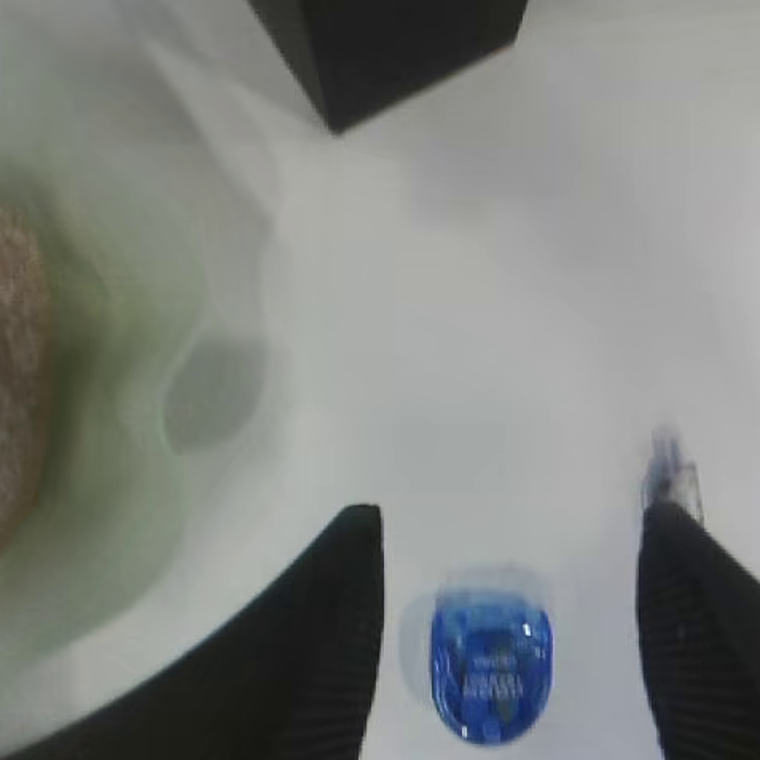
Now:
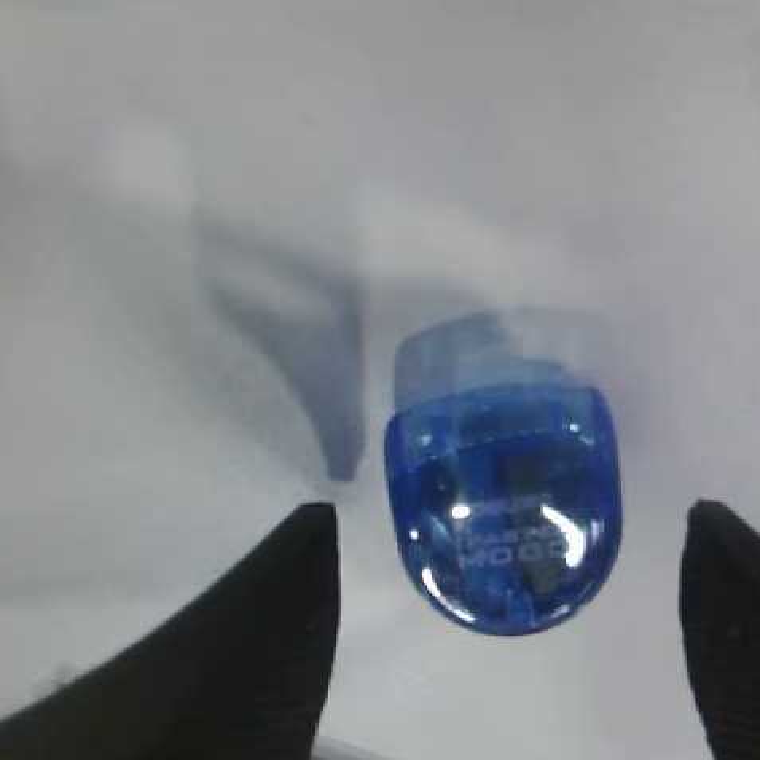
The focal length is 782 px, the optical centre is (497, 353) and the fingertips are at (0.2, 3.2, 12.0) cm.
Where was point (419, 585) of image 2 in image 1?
[439, 706]
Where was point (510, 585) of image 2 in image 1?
[489, 712]
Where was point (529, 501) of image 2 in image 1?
[504, 659]
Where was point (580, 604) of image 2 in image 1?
[524, 732]
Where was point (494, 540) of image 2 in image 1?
[484, 680]
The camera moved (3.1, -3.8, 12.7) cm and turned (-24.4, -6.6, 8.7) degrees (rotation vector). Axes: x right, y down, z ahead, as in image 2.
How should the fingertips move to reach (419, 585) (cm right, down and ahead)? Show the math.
In image 1: (439, 706)
Lens distortion: small
Without the rotation = (439, 706) rotated by (24.4, 6.6, -8.7) degrees = (556, 350)
Shift in y = 350 - 585 = -235 px
Pixels from centre = 350 - 353 = -3 px
Depth = (focal length * move down - pixels from centre * move ahead) / shift = (782 * (-3.8) - (-3) * 12.7) / (-235) = (-2971.6 - (-38.1)) / (-235) = -2933.5 / (-235) = 12.5 cm
Right of the camera = (x - centre x) * depth / focal length = (419 - 497) * 12.5 / 782 = -1.2 cm
Down from the camera = (y - centre y) * depth / focal length = (585 - 353) * 12.5 / 782 = 3.7 cm
Offset = (right, down, depth) - fingertips = (-1.2, 3.7, 12.5) - (0.2, 3.2, 12.0) = (-1.4, 0.5, 0.5) cm
Between the fingers? yes
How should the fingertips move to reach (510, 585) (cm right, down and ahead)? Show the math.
In image 1: (489, 712)
Lens distortion: small
Without the rotation = (489, 712) rotated by (24.4, 6.6, -8.7) degrees = (603, 349)
Shift in y = 349 - 585 = -236 px
Pixels from centre = 349 - 353 = -4 px
Depth = (focal length * move down - pixels from centre * move ahead) / shift = (782 * (-3.8) - (-4) * 12.7) / (-236) = (-2971.6 - (-50.8)) / (-236) = -2920.8 / (-236) = 12.4 cm
Right of the camera = (x - centre x) * depth / focal length = (510 - 497) * 12.4 / 782 = 0.2 cm
Down from the camera = (y - centre y) * depth / focal length = (585 - 353) * 12.4 / 782 = 3.7 cm
Offset = (right, down, depth) - fingertips = (0.2, 3.7, 12.4) - (0.2, 3.2, 12.0) = (0.0, 0.5, 0.4) cm
Between the fingers? yes
